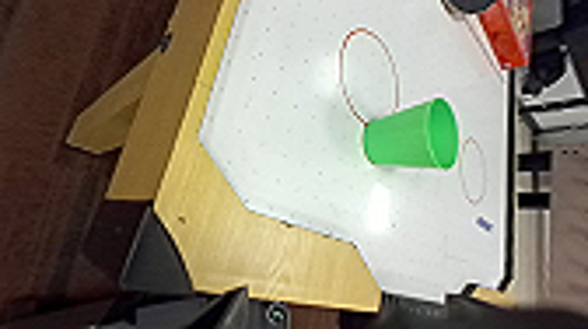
Input: In the real world, how wide is the cup?
Output: 0.058 m
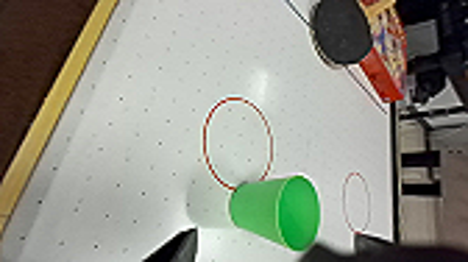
Input: In the real world, how wide is the green cup?
Output: 0.059 m
